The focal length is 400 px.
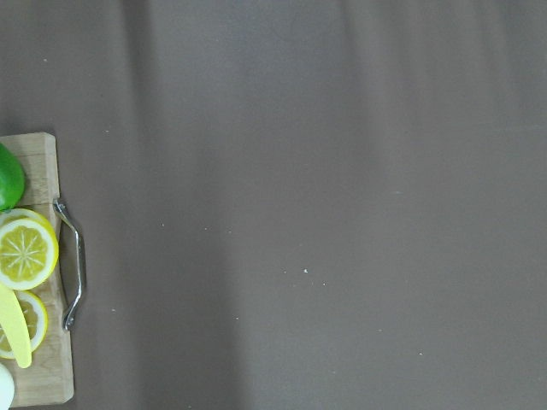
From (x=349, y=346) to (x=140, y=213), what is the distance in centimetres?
22.2

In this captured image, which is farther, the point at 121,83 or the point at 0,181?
the point at 121,83

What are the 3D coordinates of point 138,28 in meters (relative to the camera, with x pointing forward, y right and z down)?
(0.372, -0.129, -0.165)

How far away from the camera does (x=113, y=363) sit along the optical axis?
0.354 m

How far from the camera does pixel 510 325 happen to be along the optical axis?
34.6 centimetres

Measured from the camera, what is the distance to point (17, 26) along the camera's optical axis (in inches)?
14.80

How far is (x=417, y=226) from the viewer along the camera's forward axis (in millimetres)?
354

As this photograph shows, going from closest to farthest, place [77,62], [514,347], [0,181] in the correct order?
[0,181], [514,347], [77,62]

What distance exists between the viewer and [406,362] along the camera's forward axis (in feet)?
1.139

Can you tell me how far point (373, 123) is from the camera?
0.360 metres

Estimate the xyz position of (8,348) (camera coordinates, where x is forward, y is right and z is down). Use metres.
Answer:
(0.336, -0.227, 0.124)

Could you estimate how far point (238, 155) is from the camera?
1.188ft

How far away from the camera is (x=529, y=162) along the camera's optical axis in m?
0.354

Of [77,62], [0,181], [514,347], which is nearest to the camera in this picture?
[0,181]

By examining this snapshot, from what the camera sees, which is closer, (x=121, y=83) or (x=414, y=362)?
(x=414, y=362)

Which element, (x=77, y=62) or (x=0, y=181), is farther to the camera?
(x=77, y=62)

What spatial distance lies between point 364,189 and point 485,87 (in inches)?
5.70

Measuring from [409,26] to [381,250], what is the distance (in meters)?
0.209

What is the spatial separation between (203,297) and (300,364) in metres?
0.104

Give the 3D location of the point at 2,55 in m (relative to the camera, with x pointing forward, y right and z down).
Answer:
(0.375, -0.259, -0.142)

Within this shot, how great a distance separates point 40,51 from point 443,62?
0.377 meters

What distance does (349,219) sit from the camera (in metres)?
0.356

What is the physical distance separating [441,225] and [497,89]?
13.5cm
